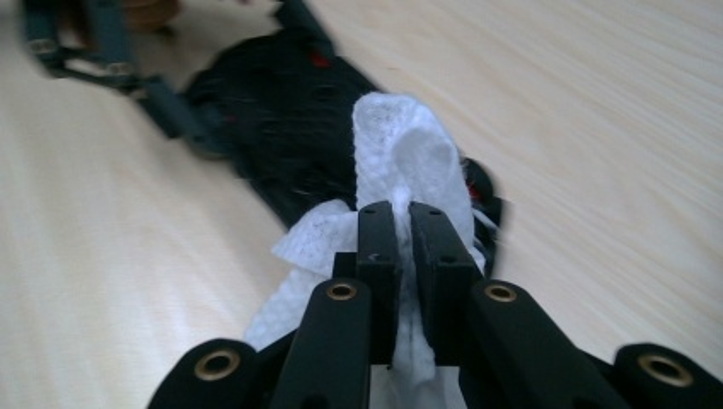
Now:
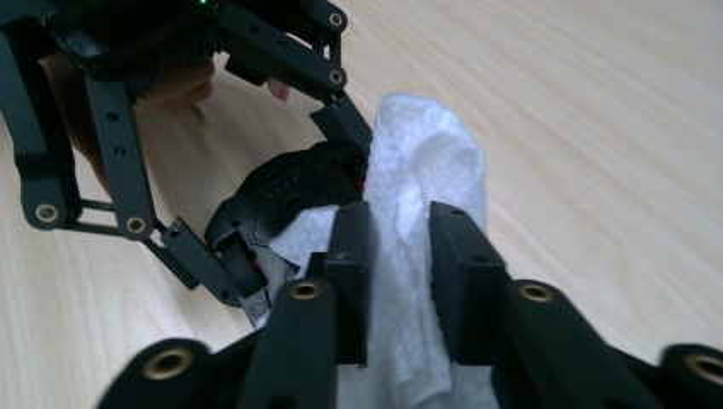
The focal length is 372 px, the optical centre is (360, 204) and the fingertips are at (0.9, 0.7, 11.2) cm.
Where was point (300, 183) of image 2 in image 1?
[265, 57]
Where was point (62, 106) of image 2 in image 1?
out of view
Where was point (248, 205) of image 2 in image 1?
[221, 74]
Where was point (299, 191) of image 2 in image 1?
[264, 63]
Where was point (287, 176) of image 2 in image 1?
[253, 53]
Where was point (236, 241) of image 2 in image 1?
[211, 100]
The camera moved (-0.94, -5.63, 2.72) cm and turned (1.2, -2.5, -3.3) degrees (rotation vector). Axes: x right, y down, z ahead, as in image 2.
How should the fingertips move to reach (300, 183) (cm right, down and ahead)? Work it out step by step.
Match in image 1: (265, 57)
Lens distortion: small
With the camera's turn undone = (265, 57) rotated by (-1.2, 2.5, 3.3) degrees = (291, 63)
Shift in y = 63 - 183 = -120 px
Pixels from centre = 63 - 204 = -141 px
Depth = (focal length × move down - pixels from centre × move ahead) / shift = (372 × (-5.63) - (-141) × 2.72) / (-120) = (-2094.36 - (-383.52)) / (-120) = -1710.84 / (-120) = 14.3 cm
Right of the camera = (x - centre x) × depth / focal length = (300 - 360) × 14.3 / 372 = -2.3 cm
Down from the camera = (y - centre y) × depth / focal length = (183 - 204) × 14.3 / 372 = -0.8 cm
Offset = (right, down, depth) - fingertips = (-2.3, -0.8, 14.3) - (0.9, 0.7, 11.2) = (-3.2, -1.5, 3.1) cm
Between the fingers? no
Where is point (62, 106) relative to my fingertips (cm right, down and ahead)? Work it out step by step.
Match in image 1: out of view, so can't triangulate
Depth ≈ 11.8 cm
Right of the camera = (x - centre x) × depth / focal length = (62 - 360) × 11.8 / 372 = -9.5 cm
Down from the camera = (y - centre y) × depth / focal length = (106 - 204) × 11.8 / 372 = -3.1 cm
Offset = (right, down, depth) - fingertips = (-9.5, -3.1, 11.8) - (0.9, 0.7, 11.2) = (-10.4, -3.8, 0.6) cm
Between the fingers? no
